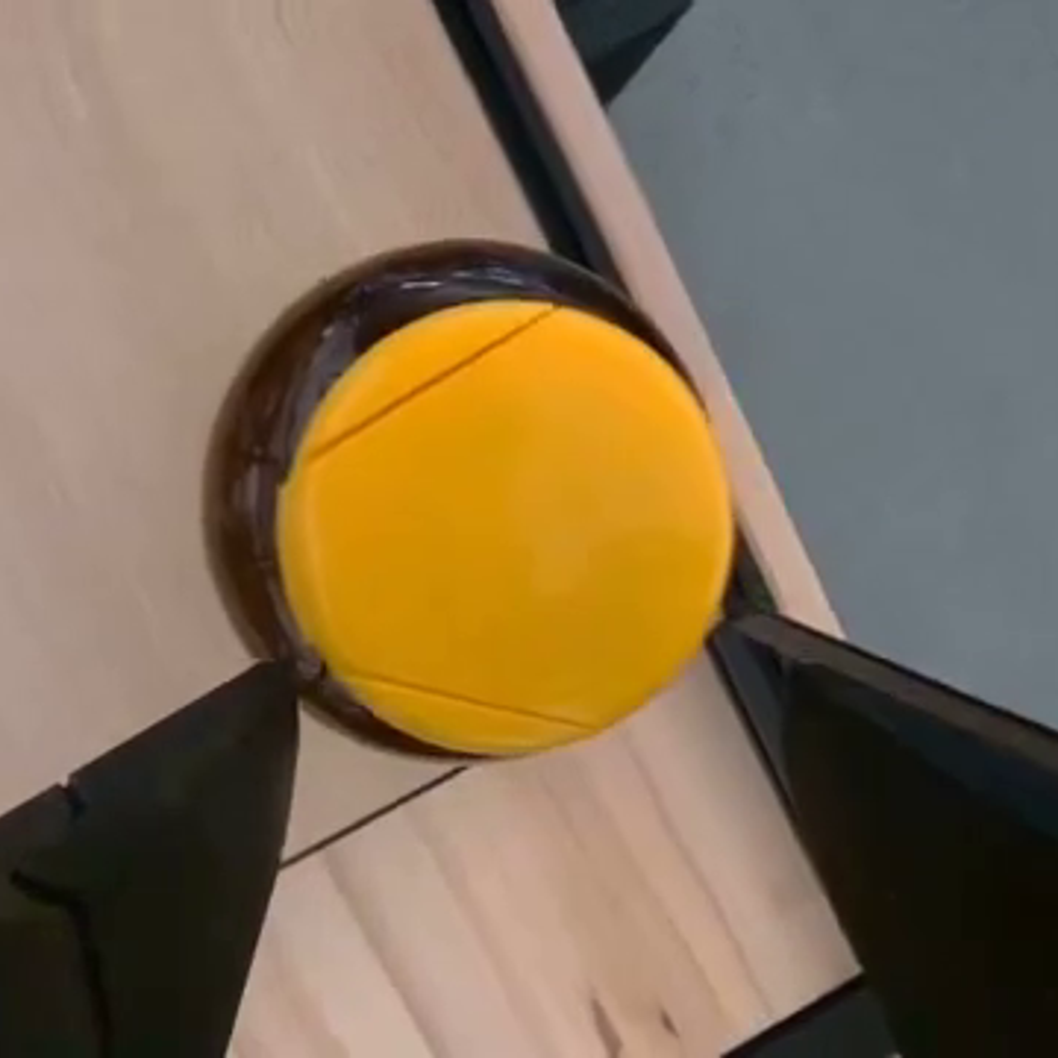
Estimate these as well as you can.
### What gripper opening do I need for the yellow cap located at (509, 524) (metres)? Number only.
0.047

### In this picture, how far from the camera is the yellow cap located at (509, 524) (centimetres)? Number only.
9.4

